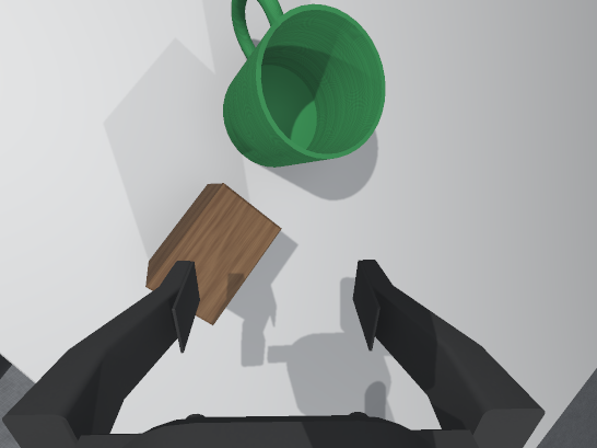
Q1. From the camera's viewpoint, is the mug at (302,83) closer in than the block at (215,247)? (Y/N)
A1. N

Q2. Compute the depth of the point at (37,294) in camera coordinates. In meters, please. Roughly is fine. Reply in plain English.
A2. The camera sees the point at (37,294) at a depth of 0.22 m.

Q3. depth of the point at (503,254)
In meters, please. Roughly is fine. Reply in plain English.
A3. The range from the camera to the point at (503,254) is 0.43 m.

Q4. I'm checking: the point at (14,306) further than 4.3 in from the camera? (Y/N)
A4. Y

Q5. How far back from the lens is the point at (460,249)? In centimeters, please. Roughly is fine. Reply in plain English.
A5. The z-distance from the camera to the point at (460,249) is 39 cm.

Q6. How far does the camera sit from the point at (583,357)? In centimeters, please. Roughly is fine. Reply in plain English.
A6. Seen from the camera, the point at (583,357) lies at a depth of 54 cm.

